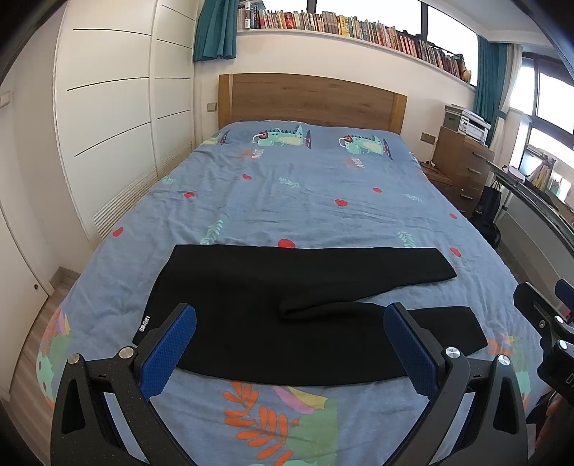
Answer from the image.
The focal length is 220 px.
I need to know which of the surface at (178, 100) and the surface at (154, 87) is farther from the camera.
The surface at (178, 100)
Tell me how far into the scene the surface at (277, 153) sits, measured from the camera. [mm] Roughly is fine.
1106mm
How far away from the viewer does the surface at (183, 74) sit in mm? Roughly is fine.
1238mm
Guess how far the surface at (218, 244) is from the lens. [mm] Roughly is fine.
525mm
